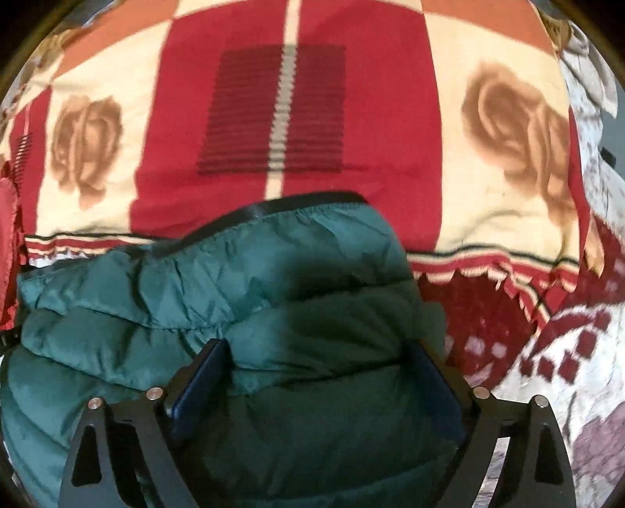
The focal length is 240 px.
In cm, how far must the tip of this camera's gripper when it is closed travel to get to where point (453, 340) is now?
12.3

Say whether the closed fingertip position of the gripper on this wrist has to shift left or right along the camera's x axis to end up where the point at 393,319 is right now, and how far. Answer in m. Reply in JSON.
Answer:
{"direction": "right", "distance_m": 0.038}

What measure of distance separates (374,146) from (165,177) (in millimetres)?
182

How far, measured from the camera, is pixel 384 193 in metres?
0.176

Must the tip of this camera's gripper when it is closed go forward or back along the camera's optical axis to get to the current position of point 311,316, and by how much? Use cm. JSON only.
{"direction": "back", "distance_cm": 2.1}

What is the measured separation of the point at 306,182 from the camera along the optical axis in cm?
17.8

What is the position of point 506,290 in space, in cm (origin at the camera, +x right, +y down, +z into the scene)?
(18.3, 1.2, 17.7)

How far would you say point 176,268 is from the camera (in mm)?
130

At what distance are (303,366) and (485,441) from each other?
82 mm

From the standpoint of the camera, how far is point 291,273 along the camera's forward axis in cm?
11.5

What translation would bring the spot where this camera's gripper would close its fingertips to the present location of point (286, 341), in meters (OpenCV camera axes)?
(-0.014, -0.008, -0.024)

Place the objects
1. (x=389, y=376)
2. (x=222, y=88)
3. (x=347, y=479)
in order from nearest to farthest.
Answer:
(x=347, y=479)
(x=389, y=376)
(x=222, y=88)

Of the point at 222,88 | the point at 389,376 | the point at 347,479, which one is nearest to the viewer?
the point at 347,479

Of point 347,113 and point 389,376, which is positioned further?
point 347,113

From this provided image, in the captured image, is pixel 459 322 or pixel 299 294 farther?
pixel 459 322

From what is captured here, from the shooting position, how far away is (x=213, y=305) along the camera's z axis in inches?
4.83

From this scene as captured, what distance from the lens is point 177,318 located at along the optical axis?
12.7 centimetres

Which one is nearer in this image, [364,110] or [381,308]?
[381,308]

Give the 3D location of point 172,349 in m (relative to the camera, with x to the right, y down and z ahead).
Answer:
(-0.087, 0.044, 0.124)

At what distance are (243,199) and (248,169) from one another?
2.5 cm

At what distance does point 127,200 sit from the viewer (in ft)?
0.578

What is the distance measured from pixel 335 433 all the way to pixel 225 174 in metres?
0.194

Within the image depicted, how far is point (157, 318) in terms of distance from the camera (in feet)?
0.418

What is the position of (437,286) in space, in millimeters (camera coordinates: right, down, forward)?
(107, 8, 191)

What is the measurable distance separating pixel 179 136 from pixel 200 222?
8.5 centimetres

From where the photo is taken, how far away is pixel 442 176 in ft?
0.547
